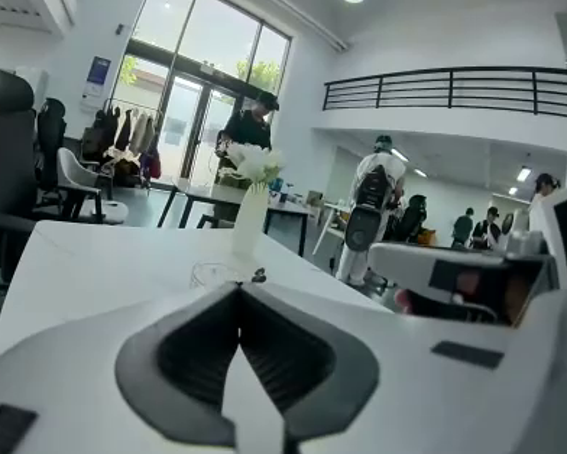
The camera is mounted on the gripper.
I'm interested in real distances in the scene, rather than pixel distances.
The direct distance between pixel (430, 83) and pixel (357, 104) works out to 1.62 metres.
Pixel (203, 54) lies at roughly 3.16 metres from the camera.
The depth of pixel (54, 51) is 1.43 metres.
The distance between the lens and pixel (142, 48) is 2.42 metres.
Of pixel (411, 13) and pixel (255, 239), the more distant from the viewpoint is pixel (411, 13).
Looking through the camera, pixel (430, 83) is about 3.32 metres away.
The depth of pixel (357, 104) is 4.48 metres.
